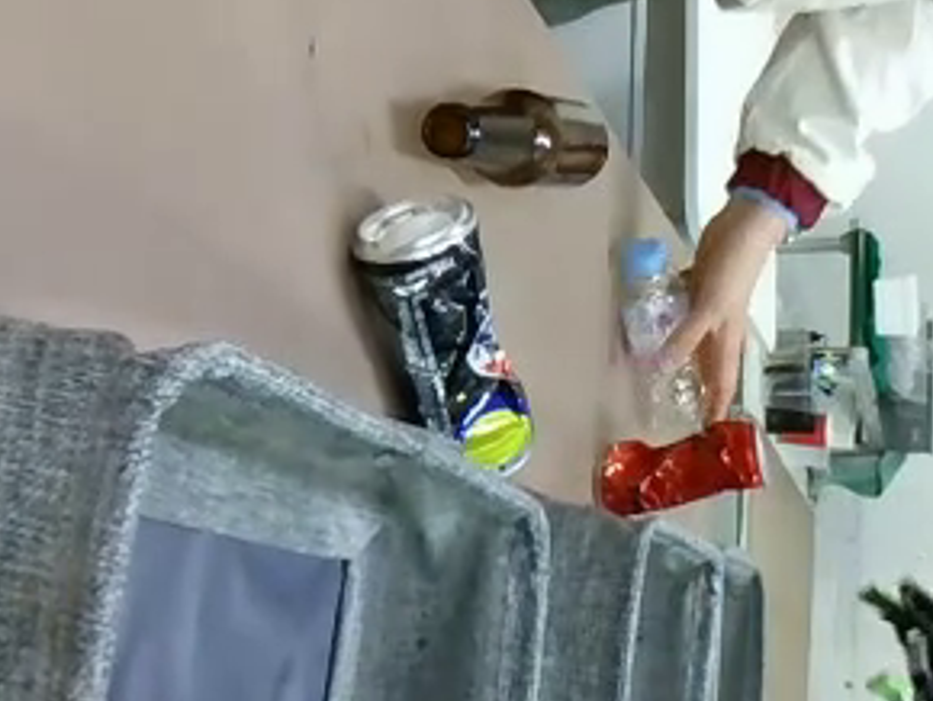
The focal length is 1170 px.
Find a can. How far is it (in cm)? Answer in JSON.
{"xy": [416, 245], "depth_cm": 47.7}
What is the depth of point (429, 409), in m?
0.522
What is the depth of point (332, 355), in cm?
48.1
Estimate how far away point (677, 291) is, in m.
0.963
